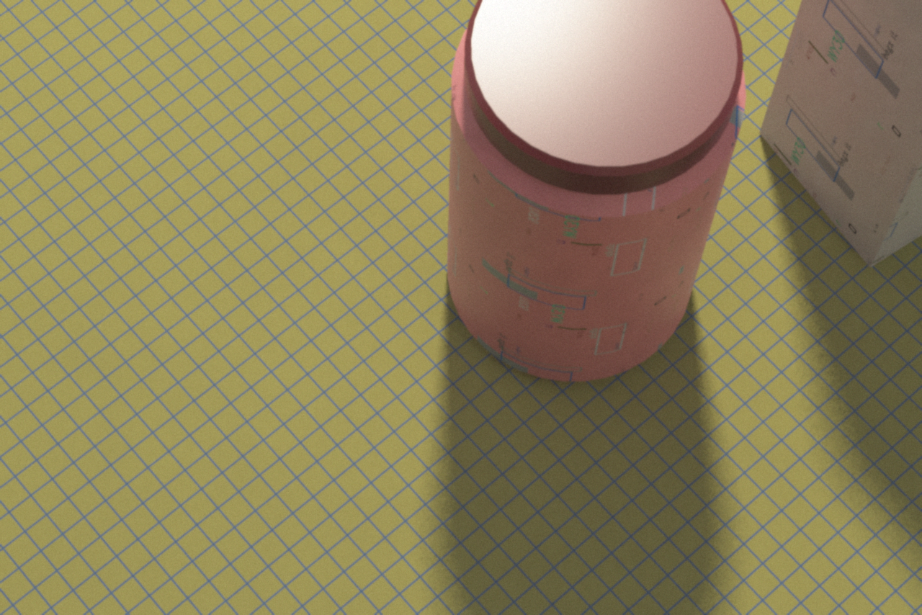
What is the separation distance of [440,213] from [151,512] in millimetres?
146

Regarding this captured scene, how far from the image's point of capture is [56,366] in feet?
2.178

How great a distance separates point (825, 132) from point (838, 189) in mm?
24

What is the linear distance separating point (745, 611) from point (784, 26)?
0.224 metres

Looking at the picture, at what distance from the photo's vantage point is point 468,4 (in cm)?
72.5

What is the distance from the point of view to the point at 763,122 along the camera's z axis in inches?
27.45

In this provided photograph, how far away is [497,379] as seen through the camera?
0.665 m

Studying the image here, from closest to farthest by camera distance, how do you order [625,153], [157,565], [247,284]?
[625,153], [157,565], [247,284]

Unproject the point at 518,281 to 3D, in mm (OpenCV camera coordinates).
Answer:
(18, -8, 599)

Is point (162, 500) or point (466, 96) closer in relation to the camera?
point (466, 96)

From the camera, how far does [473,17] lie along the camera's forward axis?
549 millimetres

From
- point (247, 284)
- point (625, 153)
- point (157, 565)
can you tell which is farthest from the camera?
point (247, 284)

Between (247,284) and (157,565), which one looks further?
(247,284)

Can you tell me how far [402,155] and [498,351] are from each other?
8.8 cm

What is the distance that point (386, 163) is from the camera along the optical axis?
2.288ft

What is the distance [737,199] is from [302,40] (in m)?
0.169

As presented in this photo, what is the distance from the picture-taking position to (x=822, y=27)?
0.622 metres

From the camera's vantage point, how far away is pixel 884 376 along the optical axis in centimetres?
66.7

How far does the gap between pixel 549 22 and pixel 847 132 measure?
5.63 inches

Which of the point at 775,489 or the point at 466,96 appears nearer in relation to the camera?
the point at 466,96

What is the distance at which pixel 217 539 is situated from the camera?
640mm

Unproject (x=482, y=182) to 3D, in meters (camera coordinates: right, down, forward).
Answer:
(0.006, -0.036, 0.561)

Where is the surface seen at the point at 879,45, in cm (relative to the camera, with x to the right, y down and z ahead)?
(12.8, -8.0, 59.7)
